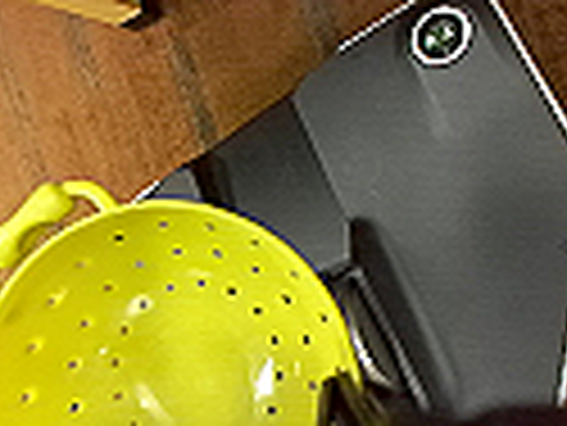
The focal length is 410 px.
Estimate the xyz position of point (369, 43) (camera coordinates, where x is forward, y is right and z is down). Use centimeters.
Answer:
(43.8, 9.3, -18.3)

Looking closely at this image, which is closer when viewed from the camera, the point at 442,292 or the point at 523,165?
the point at 523,165

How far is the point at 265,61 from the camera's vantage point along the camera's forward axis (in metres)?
0.79

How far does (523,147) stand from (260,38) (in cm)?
56.4

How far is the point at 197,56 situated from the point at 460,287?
703 mm

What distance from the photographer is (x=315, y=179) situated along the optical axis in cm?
51.9

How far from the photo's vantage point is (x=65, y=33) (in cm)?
103.1

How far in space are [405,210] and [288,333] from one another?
0.31 meters

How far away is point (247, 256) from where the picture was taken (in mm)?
145

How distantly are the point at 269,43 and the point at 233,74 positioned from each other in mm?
100

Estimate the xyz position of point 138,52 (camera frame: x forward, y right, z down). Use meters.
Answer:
(0.933, -0.328, -0.366)

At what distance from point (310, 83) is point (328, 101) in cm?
3.3

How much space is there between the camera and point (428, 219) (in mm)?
421

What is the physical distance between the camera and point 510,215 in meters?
0.38

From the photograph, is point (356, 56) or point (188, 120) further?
point (188, 120)

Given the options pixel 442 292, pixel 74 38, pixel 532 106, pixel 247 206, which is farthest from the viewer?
pixel 74 38

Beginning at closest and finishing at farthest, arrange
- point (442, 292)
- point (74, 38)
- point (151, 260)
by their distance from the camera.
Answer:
point (151, 260)
point (442, 292)
point (74, 38)

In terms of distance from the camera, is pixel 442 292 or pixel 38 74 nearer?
pixel 442 292

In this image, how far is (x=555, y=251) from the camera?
14.40 inches

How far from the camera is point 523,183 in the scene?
0.38m

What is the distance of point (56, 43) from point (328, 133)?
92.4 centimetres

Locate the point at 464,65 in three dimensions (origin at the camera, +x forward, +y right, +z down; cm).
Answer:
(39.0, 17.4, -14.2)

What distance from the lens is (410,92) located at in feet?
1.38
